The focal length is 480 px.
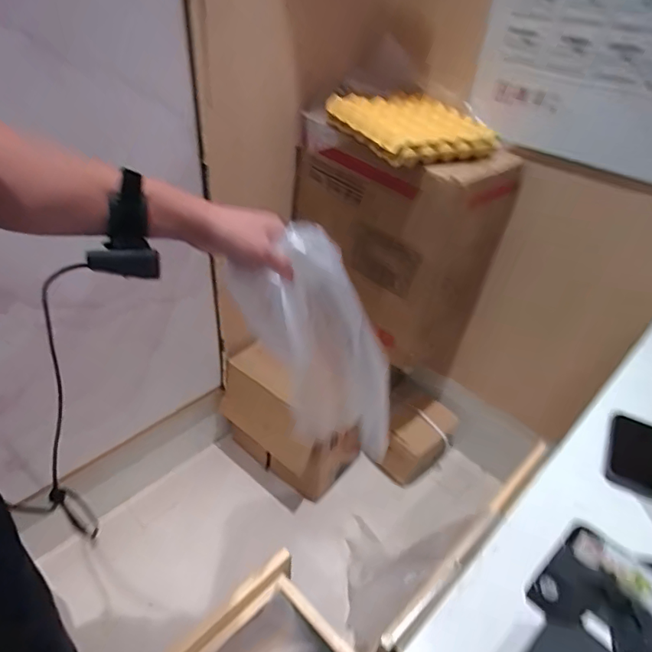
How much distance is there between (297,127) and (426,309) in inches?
24.38

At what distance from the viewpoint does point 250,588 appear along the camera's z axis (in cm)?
62.7

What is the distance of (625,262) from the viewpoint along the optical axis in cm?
113.8

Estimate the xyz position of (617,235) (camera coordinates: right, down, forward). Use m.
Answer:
(0.647, -0.201, 1.094)

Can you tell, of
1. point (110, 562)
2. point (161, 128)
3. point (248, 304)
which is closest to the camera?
point (248, 304)

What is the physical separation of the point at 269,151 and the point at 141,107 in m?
0.460

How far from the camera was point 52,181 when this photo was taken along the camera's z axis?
0.426 m

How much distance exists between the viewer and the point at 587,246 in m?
1.144

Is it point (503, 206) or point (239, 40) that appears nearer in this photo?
point (503, 206)

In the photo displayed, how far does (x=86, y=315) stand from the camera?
0.998m

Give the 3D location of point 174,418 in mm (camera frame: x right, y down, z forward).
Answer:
(-465, 283, 1465)

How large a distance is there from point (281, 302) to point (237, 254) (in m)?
0.072

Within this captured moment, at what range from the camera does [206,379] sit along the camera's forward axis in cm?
146.1

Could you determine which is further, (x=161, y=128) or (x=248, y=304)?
(x=161, y=128)

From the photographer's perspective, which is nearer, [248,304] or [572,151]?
[248,304]

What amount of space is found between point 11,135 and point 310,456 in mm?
1121

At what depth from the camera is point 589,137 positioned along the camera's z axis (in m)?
1.112

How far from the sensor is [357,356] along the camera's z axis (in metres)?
0.587

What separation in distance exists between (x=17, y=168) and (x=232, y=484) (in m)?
1.293

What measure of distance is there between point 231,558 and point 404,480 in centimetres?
58.9

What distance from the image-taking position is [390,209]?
1.134 metres

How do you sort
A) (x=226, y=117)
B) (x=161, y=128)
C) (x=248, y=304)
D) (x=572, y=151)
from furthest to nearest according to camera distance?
(x=226, y=117), (x=572, y=151), (x=161, y=128), (x=248, y=304)

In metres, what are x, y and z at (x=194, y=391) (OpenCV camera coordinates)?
(-0.403, 0.200, 1.465)
